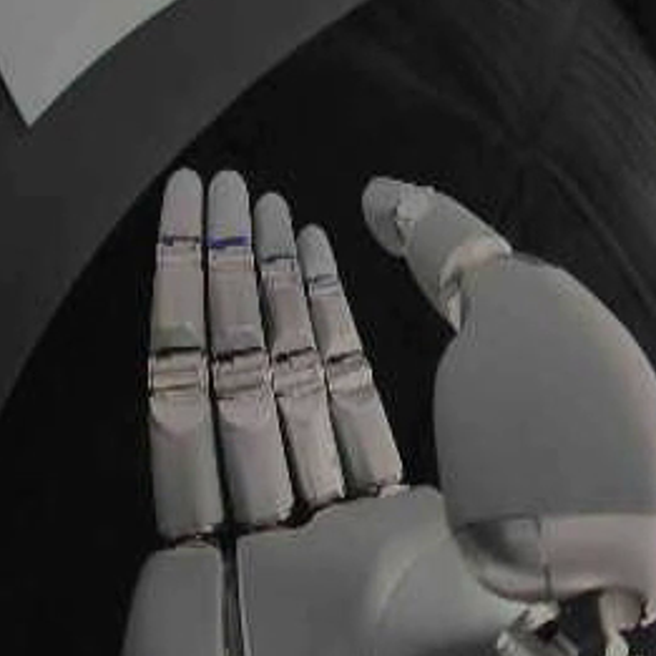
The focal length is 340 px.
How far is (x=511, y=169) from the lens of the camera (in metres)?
0.742

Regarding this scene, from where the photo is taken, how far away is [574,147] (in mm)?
833

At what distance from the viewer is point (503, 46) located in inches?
33.12

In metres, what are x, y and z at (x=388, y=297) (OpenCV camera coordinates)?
(0.095, -0.039, 0.523)

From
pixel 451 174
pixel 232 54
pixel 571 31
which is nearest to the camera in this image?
pixel 232 54

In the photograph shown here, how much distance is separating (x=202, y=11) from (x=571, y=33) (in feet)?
5.542

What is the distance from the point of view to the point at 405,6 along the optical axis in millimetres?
765

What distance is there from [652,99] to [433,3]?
166.0 centimetres

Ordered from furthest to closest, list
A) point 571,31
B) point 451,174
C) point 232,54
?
point 571,31 → point 451,174 → point 232,54

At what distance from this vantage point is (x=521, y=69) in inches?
33.07

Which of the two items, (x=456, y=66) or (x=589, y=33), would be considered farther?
(x=589, y=33)

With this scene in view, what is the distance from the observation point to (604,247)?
78.4 cm

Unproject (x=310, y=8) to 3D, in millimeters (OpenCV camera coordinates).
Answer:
(-30, -251, 276)

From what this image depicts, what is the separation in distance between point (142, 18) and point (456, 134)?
752 millimetres

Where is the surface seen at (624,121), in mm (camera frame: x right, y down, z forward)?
(1298, -746, 981)

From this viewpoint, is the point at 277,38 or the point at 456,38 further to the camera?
the point at 456,38

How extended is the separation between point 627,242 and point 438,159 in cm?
78.6

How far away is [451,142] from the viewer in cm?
71.0

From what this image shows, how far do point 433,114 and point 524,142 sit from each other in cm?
30.6

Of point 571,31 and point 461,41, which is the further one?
point 571,31

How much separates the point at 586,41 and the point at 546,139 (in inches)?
34.75

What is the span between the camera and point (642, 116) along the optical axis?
3.469ft

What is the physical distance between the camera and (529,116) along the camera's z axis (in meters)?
0.800
